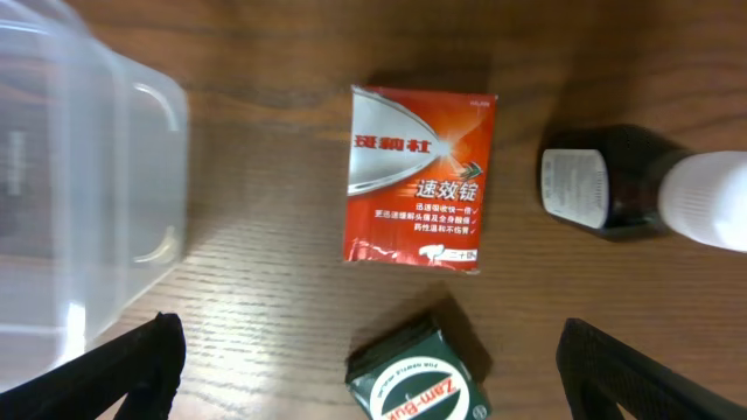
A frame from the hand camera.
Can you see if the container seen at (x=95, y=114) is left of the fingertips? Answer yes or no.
Yes
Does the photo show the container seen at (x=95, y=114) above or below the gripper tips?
Above
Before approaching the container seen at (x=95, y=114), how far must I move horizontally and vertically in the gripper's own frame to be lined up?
Left: 6.0in; up: 1.3in
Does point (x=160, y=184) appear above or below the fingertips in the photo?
Above
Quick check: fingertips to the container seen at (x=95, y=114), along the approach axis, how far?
5.4in
